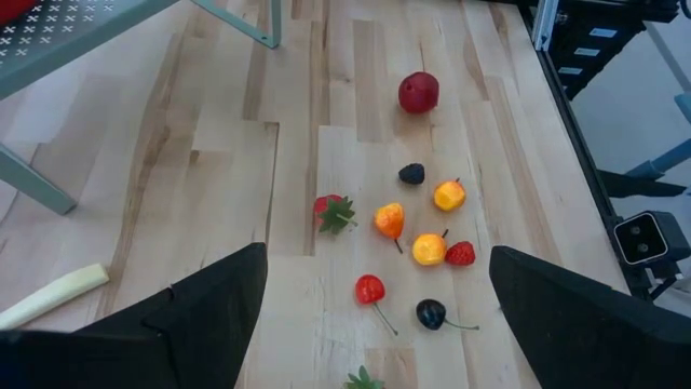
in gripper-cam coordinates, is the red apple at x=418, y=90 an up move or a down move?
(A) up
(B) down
(A) up
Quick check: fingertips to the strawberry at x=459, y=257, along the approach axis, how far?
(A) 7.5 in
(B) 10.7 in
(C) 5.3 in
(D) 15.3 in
(A) 7.5 in
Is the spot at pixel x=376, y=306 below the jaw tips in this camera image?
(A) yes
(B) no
(A) yes
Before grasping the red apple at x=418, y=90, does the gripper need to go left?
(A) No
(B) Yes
(A) No
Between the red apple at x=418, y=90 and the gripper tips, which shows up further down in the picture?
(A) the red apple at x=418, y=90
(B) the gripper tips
(B) the gripper tips
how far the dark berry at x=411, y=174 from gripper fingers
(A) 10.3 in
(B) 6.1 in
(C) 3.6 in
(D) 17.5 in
(A) 10.3 in
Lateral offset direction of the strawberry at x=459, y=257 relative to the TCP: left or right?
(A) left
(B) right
(B) right
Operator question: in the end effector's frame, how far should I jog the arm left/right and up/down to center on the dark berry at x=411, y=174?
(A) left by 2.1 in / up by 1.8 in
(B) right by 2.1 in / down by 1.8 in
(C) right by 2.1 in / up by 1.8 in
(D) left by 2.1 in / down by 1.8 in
(B) right by 2.1 in / down by 1.8 in
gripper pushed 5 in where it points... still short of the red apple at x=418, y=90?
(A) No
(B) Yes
(B) Yes
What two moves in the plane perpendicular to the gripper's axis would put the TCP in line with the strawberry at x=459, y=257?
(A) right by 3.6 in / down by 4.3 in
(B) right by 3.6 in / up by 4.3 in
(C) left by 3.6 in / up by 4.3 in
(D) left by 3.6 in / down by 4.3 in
(A) right by 3.6 in / down by 4.3 in
